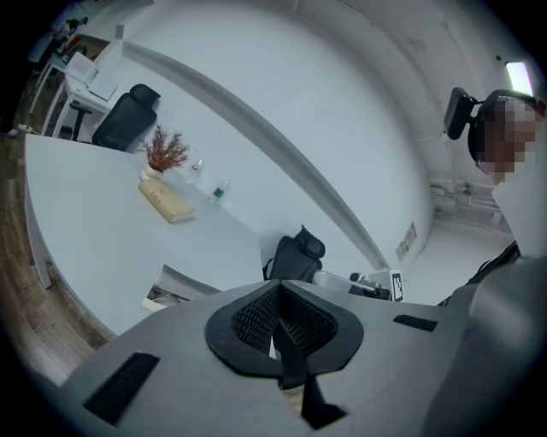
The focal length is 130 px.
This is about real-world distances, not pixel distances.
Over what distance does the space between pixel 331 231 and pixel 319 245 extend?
293mm

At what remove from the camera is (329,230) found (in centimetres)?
124.6

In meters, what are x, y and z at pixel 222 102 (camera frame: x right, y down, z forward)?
(-0.445, -0.962, 0.820)

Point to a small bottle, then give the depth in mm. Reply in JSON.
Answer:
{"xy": [219, 191], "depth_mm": 933}

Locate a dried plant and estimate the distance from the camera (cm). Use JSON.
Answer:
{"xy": [165, 150], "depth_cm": 40.6}

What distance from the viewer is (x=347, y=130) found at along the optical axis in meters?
0.92

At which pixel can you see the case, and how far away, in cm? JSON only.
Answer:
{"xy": [167, 290], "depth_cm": 20.2}

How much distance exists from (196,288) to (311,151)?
1.04 meters

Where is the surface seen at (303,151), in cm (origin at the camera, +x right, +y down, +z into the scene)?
(20.8, -49.5, 89.0)

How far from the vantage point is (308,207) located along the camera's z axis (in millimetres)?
1154

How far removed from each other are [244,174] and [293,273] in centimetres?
85.6

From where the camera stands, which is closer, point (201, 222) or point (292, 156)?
point (201, 222)

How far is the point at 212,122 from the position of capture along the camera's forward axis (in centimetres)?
84.4

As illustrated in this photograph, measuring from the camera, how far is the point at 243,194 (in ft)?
3.33

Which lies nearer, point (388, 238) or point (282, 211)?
point (282, 211)

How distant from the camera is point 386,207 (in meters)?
1.17

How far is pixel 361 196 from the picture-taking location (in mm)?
1069

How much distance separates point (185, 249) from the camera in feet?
1.19

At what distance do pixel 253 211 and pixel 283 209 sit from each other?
256 mm

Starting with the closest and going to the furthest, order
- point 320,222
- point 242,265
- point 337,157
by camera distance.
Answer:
point 242,265, point 337,157, point 320,222
